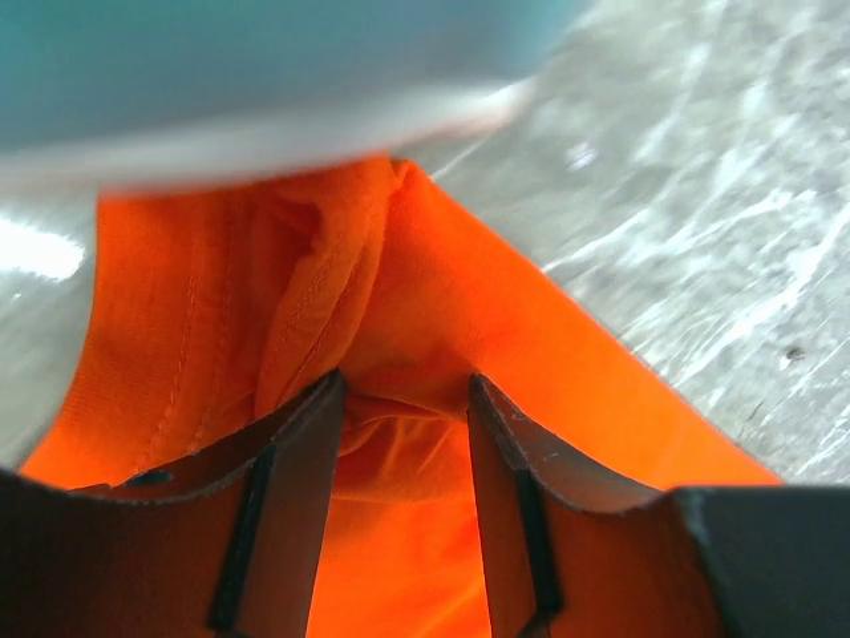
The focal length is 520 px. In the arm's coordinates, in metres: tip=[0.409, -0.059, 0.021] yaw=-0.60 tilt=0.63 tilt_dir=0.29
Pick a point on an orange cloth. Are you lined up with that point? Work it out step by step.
Orange cloth: at (234, 293)
Spot straight below the gripper: (394, 374)
Offset right in the image ≈ -0.041 m
Offset up in the image ≈ 0.030 m
Image right, in the arm's axes = (cos(yaw), sin(yaw)) = (cos(-0.60), sin(-0.60)) = (0.825, -0.565)
Image up, in the arm's axes = (-sin(yaw), cos(yaw)) = (0.565, 0.825)
Move = offset right × image right + offset up × image up = -0.041 × (0.825, -0.565) + 0.030 × (0.565, 0.825) = (-0.017, 0.048) m
New position = tip + move = (0.409, -0.059) + (-0.017, 0.048) = (0.392, -0.011) m
Distance to move = √((-0.017)² + 0.048²) = 0.051 m
Lined up (within 0.02 m)? 0.051 ≥ 0.02, so no
